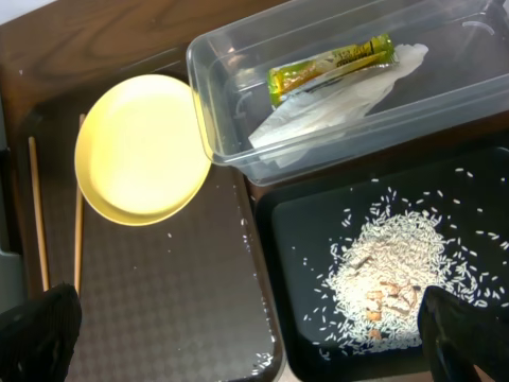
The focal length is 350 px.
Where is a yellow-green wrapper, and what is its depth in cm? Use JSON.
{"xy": [288, 75], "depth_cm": 37.5}
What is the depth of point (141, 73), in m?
0.45
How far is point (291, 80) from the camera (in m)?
0.37
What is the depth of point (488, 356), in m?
0.07
